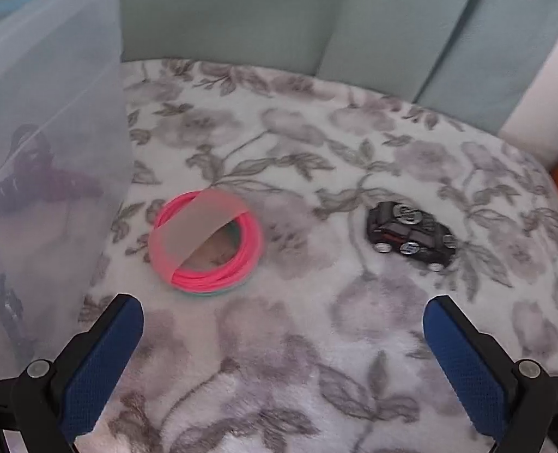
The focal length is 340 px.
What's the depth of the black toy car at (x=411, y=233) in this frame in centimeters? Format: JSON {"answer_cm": 21.0}
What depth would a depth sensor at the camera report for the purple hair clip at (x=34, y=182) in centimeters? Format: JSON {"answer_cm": 10.5}
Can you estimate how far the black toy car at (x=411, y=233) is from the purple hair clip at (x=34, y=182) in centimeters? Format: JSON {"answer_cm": 21.3}
